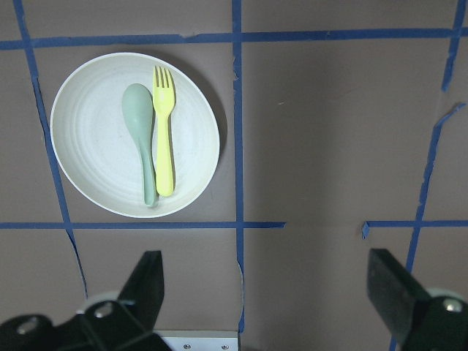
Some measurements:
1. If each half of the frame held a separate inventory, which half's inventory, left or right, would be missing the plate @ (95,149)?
right
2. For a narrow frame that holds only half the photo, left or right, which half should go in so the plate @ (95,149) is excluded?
right
